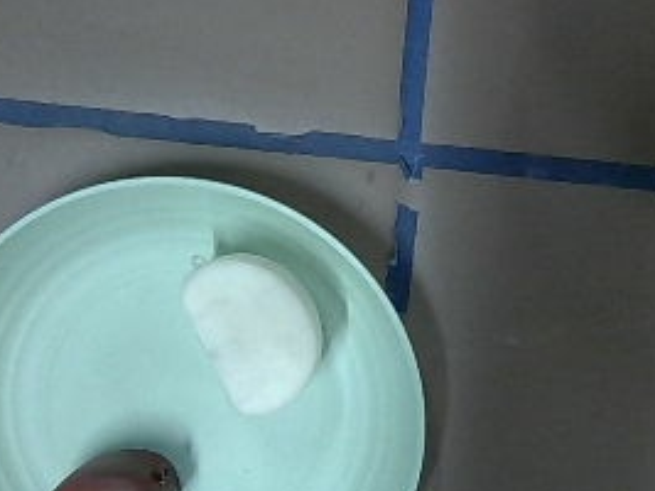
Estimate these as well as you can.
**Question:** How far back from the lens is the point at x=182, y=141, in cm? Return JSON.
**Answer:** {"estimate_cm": 47.4}

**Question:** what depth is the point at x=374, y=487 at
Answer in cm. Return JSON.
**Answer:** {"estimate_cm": 47.3}

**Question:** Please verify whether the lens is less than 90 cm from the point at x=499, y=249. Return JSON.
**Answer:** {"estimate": true}

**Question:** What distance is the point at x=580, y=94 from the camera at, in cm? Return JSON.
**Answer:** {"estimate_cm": 45.5}

